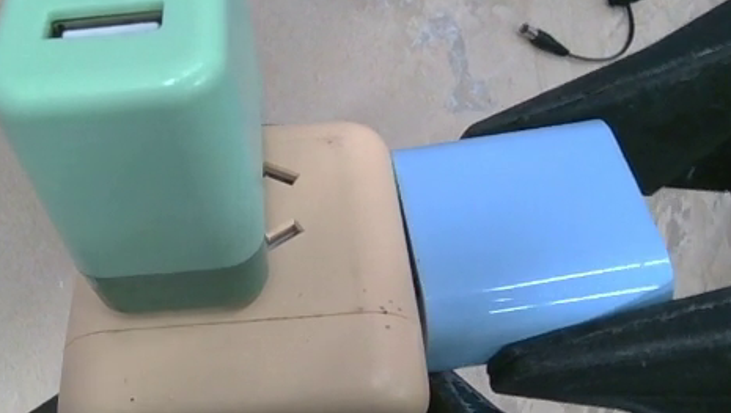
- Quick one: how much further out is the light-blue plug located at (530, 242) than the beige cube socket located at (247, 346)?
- Approximately 2.1 cm
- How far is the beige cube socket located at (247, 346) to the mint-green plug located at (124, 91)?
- Approximately 4.4 cm
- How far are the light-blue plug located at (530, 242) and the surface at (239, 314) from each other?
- Approximately 5.1 cm
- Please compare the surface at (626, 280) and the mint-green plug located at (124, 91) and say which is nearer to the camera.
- The mint-green plug located at (124, 91)
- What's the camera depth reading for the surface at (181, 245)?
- Approximately 8.5 cm
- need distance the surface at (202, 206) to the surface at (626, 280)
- Approximately 7.2 cm
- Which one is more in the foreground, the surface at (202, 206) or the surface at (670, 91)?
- The surface at (202, 206)
